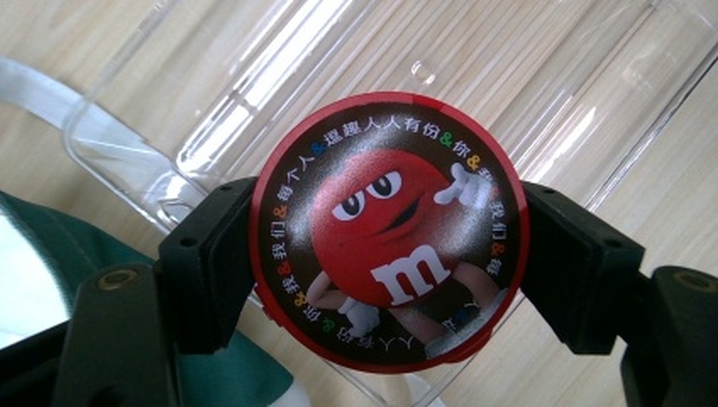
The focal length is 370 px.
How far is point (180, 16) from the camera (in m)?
0.199
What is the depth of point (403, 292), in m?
0.073
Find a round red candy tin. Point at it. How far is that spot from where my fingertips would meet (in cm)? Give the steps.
Where the fingertips would meet: at (391, 210), depth ~ 11.2 cm
Round red candy tin: at (390, 216), depth ~ 7.2 cm
Ahead = object depth - fingertip depth = 7.2 - 11.2 = -4.0 cm
Right of the fingertips ~ -0.4 cm
Down from the fingertips ~ 0.0 cm
Distance = sqrt(ahead**2 + right**2 + down**2) = sqrt((-4.0)**2 + (-0.4)**2 + 0.0**2) = 4.0 cm
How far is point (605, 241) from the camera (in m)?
0.069
